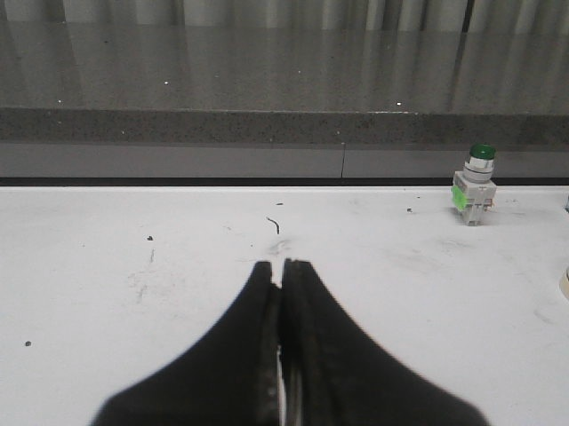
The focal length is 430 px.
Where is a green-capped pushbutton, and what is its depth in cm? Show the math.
Position in the image: (483, 151)
Endpoints: (471, 149), (494, 153)
Span in the image = √((494 − 471)² + (153 − 149)²) = 23 px
Actual span ≈ 2.2 cm
Depth = focal length × actual span ÷ span in the image = 430 × 2.2 ÷ 23 = 41.1 cm
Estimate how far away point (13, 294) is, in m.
0.357
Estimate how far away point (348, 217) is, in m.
0.476
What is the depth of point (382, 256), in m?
0.416
